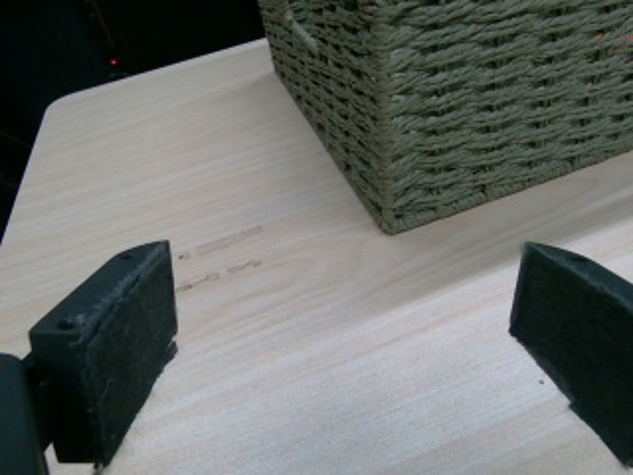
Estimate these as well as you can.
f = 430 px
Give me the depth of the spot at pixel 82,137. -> 0.381 m
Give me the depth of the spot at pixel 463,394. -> 0.170 m
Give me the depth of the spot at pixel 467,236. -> 0.228 m
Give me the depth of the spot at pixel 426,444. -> 0.159 m
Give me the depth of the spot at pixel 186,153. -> 0.332 m
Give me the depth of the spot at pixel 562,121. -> 0.224 m
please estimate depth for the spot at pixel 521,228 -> 0.227 m
